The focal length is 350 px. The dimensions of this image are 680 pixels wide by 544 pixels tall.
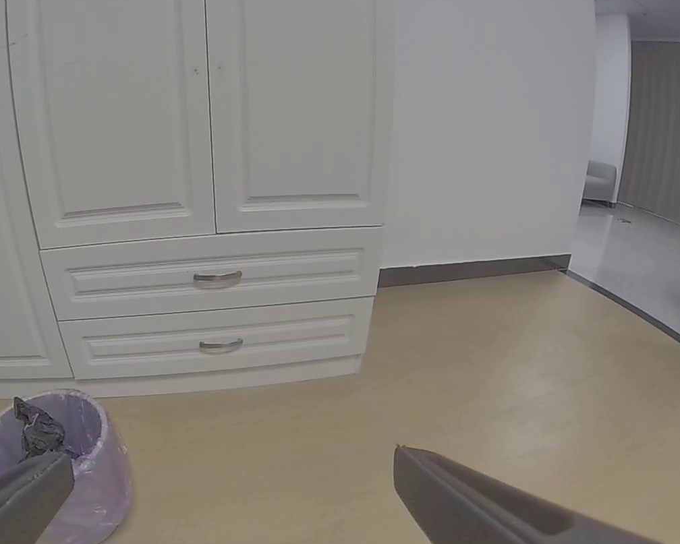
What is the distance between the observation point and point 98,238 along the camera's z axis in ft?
1.997

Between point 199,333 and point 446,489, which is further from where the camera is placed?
point 199,333

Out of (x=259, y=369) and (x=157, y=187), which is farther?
(x=259, y=369)

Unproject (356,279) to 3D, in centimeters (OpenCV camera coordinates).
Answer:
(4.2, 1.8, 88.9)

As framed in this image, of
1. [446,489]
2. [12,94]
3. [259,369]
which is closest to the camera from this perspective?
[446,489]

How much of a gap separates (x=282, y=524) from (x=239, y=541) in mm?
89

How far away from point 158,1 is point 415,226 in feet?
4.219

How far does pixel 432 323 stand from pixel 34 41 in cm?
146.5

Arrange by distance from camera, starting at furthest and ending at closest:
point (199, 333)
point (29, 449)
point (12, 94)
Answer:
1. point (199, 333)
2. point (12, 94)
3. point (29, 449)

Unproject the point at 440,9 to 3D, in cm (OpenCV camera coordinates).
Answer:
(46.3, -101.5, 124.1)

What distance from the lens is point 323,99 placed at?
69.8 centimetres

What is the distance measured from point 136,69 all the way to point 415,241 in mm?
1308

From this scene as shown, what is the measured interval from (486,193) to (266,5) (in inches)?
53.38

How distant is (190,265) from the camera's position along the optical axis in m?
0.713

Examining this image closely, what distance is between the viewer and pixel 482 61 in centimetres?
139.7

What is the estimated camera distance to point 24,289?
0.570 m

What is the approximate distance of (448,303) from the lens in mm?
1546

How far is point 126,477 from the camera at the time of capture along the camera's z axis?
0.445m

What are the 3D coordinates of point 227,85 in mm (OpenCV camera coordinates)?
(-199, -368, 613)

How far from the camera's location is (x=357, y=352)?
0.987 metres

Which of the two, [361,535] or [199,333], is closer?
[361,535]

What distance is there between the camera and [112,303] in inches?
26.42

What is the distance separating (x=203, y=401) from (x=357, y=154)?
2.347 ft
